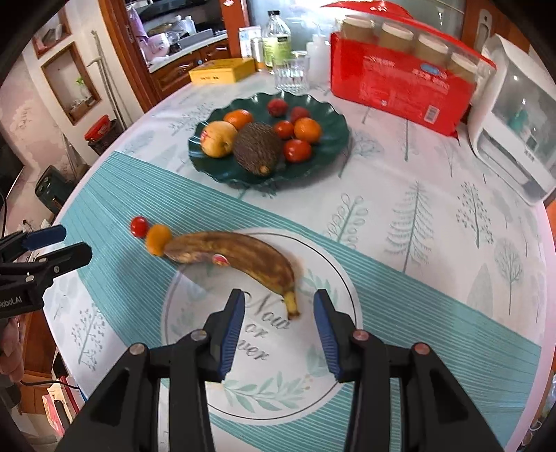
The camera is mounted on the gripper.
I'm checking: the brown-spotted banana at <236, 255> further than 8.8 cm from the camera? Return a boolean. True
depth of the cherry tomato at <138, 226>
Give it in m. Roughly 0.227 m.
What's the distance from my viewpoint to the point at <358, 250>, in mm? Roughly 213 mm.
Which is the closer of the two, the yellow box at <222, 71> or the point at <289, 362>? The point at <289, 362>.
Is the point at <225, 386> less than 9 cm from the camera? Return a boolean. False
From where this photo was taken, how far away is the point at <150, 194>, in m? Roughly 0.277 m.
